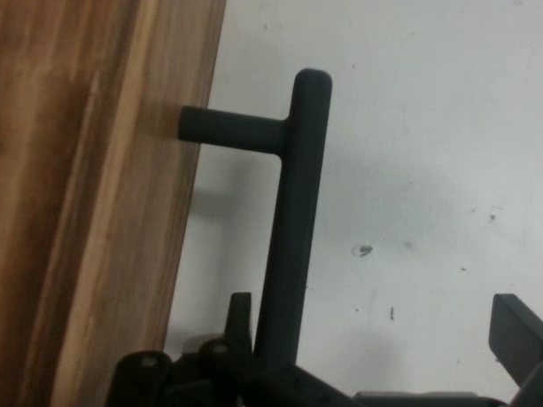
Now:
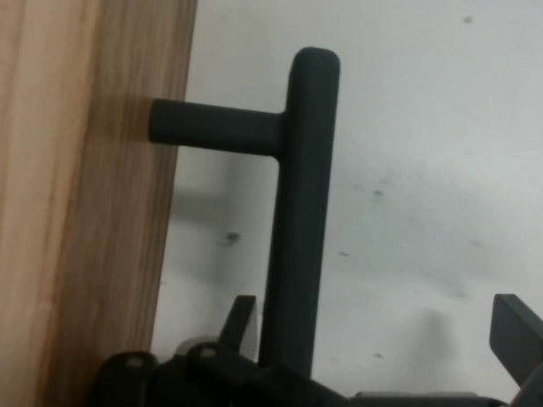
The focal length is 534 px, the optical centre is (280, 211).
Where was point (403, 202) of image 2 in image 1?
[518, 231]
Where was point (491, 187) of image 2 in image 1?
out of view
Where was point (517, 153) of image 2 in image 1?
out of view
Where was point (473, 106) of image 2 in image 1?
out of view
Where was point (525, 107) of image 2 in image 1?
out of view
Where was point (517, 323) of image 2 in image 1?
on the gripper
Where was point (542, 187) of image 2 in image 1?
out of view
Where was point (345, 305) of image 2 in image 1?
[467, 317]
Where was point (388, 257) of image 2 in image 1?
[505, 278]
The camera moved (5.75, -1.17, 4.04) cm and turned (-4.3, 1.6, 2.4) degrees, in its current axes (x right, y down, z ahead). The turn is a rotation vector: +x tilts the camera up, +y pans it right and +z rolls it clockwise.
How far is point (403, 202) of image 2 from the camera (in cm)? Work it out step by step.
In image 1: (518, 231)
Lens distortion: small
Corrected for the turn = (518, 231) rotated by (4.3, -1.6, -2.4) degrees = (500, 181)
Parallax in x = 500 - 403 = 97 px
Pixels from centre = 500 - 280 = 220 px
Depth = (focal length * move right - pixels from centre * move ahead) / parallax = (534 * 5.75 - 220 * 4.04) / 97 = (3070.5 - 888.8) / 97 = 2181.7 / 97 = 22.5 cm
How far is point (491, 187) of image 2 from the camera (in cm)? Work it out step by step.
In image 1: out of view, so can't triangulate
Depth by eye ≈ 23.2 cm
